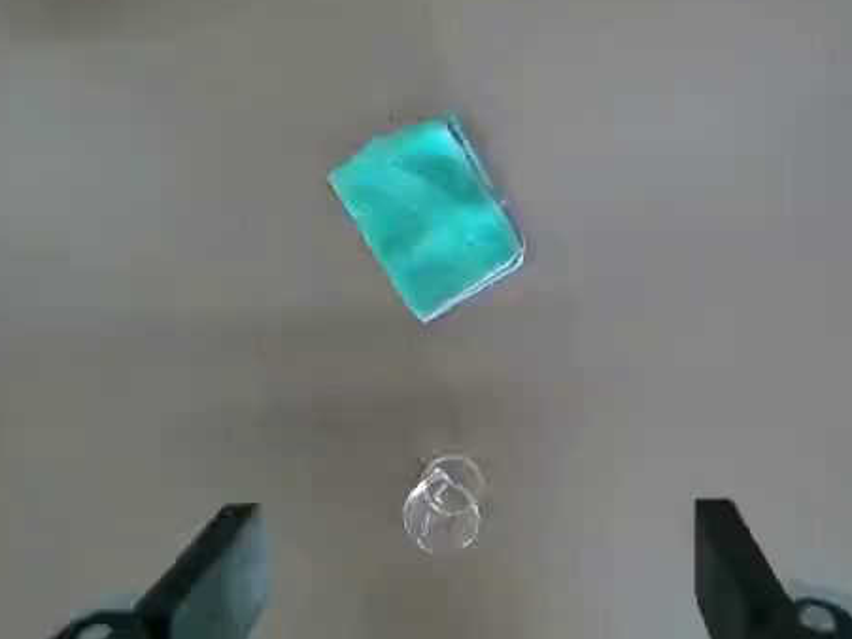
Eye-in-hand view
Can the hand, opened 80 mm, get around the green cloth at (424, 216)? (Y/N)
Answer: N
